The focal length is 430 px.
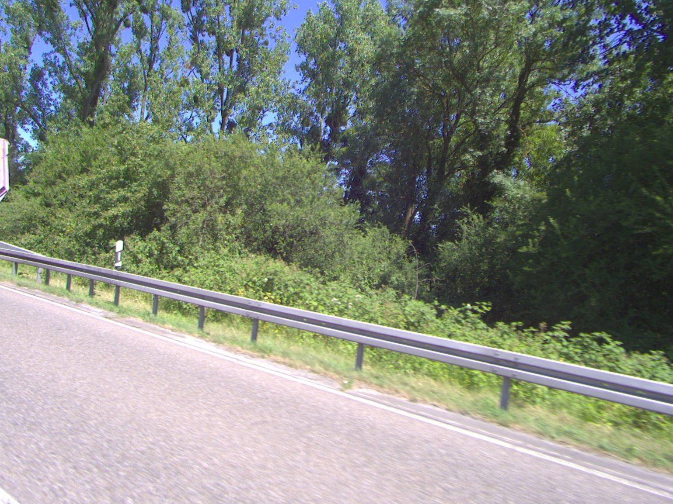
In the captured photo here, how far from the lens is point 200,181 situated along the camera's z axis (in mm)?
14090

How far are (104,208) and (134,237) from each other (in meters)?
1.44

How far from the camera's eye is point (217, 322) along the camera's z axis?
9.86 meters

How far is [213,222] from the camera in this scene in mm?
14038

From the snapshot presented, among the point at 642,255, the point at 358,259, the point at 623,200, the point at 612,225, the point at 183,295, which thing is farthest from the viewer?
the point at 358,259

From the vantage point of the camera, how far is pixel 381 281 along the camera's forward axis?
1788cm

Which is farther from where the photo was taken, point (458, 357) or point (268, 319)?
point (268, 319)

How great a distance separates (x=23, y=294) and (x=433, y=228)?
26041 mm

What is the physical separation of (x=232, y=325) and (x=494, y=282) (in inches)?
583

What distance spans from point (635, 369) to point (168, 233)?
1173cm

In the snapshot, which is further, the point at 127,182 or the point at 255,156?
the point at 127,182

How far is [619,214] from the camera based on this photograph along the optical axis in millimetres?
12012

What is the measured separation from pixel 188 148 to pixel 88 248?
15.6 feet

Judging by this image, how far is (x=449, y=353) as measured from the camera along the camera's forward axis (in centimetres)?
576

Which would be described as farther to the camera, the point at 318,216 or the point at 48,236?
the point at 48,236

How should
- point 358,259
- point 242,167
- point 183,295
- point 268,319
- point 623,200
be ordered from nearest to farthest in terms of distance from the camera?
point 268,319
point 183,295
point 623,200
point 242,167
point 358,259

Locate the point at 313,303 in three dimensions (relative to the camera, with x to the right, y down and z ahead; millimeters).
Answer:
(-495, 1051, 9148)

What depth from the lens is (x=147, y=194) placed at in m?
13.9

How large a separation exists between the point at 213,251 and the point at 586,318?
410 inches

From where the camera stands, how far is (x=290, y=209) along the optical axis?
14.2 m

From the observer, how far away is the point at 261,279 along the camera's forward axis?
10687mm

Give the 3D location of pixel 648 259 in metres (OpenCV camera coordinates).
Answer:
(7.42, 0.19, 10.76)

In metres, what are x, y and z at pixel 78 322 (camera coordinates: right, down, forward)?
(-4.46, 1.17, 7.20)
